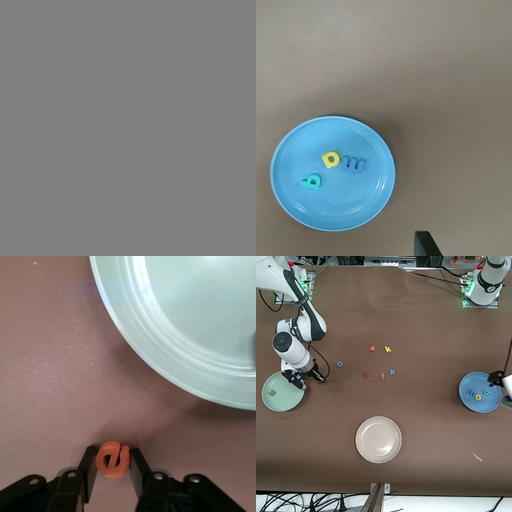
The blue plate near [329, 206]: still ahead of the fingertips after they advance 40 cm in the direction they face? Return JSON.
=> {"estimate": false}
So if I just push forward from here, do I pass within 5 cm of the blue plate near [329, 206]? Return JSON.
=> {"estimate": false}
